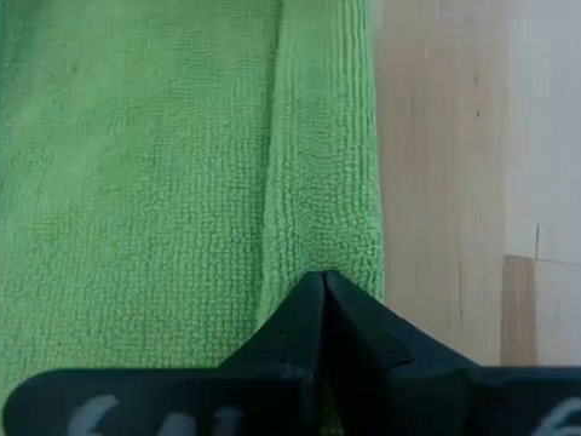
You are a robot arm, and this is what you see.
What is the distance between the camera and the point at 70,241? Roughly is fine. 123 mm.
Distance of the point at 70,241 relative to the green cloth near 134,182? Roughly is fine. 28 mm.
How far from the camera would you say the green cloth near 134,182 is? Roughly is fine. 126 mm.
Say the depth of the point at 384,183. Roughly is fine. 121 mm.
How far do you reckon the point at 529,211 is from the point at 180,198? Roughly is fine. 105 mm.
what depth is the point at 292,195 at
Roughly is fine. 111 mm.
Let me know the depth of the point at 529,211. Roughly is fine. 116 mm.
